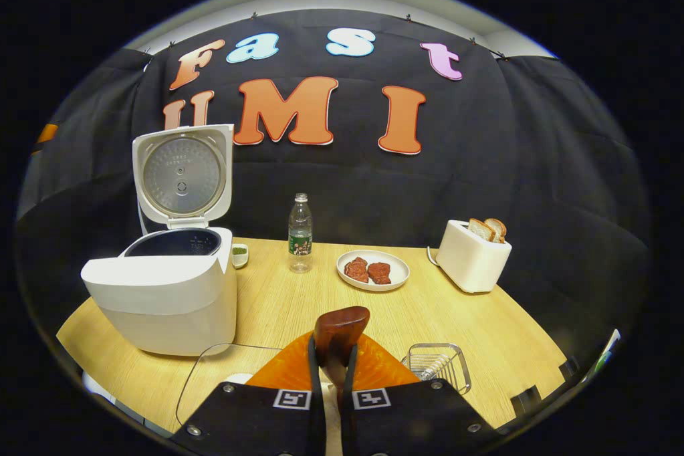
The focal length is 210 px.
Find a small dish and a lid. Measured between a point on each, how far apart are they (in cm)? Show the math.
Small dish: pixel (373, 257), depth ≈ 65.5 cm
Lid: pixel (183, 154), depth ≈ 32.5 cm
Difference across the image ≈ 50.3 cm
Depth difference = 65.5 - 32.5 = 33.0 cm
Distance = √(difference across the image² + depth difference²) = √(50.3² + 33.0²) = 60.2 cm
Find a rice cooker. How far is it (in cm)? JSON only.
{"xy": [162, 288], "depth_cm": 17.7}
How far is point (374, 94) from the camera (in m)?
0.568
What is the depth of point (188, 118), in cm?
57.4
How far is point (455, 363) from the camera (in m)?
0.258
